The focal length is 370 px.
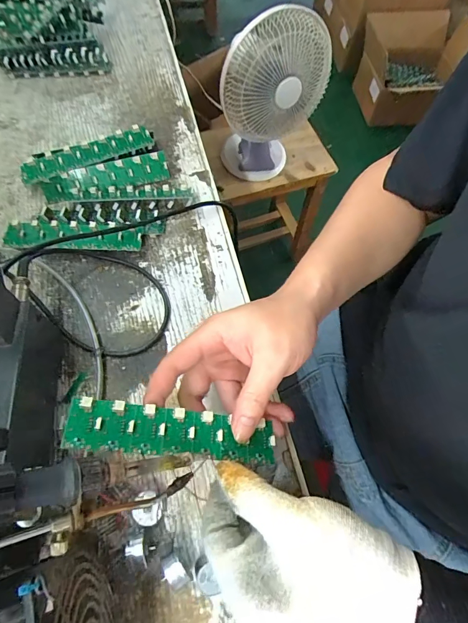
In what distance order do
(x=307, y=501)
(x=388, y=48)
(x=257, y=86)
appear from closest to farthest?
(x=307, y=501)
(x=257, y=86)
(x=388, y=48)

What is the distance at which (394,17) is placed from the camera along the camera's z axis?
4.167ft

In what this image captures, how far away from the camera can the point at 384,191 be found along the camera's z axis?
36.2 cm

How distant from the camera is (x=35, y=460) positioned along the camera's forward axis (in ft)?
0.979

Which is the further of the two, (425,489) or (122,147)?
(122,147)

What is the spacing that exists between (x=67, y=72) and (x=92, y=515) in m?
0.541

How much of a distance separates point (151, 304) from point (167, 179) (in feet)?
0.522

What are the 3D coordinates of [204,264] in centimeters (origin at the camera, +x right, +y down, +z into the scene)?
(-3.1, -4.9, 38.2)

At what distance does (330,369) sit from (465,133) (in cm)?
26.5

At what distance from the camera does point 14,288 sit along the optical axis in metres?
0.302

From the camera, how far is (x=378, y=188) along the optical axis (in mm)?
367

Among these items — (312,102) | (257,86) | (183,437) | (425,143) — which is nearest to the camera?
(183,437)

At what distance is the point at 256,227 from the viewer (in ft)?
3.714

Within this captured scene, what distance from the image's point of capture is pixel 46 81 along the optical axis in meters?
0.488

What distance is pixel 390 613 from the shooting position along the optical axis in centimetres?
18.1

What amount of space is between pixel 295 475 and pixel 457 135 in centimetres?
30.2

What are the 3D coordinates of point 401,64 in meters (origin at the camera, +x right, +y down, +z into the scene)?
(0.608, -0.897, 1.341)

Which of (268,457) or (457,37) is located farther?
(457,37)

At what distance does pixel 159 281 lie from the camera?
1.230 ft

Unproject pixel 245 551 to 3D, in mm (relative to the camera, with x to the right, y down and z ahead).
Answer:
(7, 137, 211)

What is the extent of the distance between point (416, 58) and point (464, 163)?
1409mm

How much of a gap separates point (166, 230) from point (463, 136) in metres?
0.279
